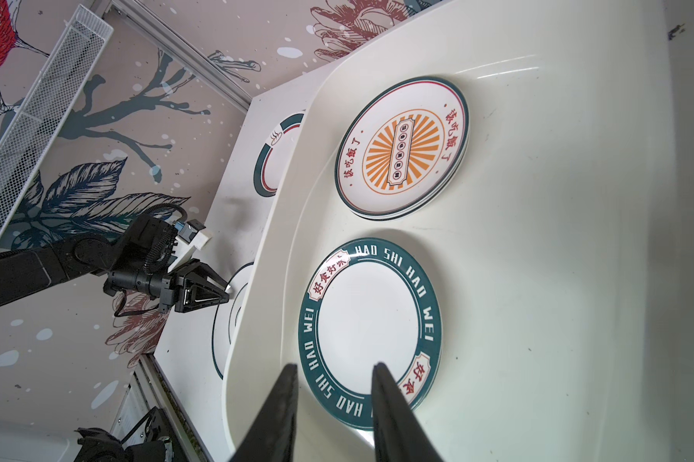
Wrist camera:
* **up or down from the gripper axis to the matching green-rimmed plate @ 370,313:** Down.
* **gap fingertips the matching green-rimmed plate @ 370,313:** 21.0cm.
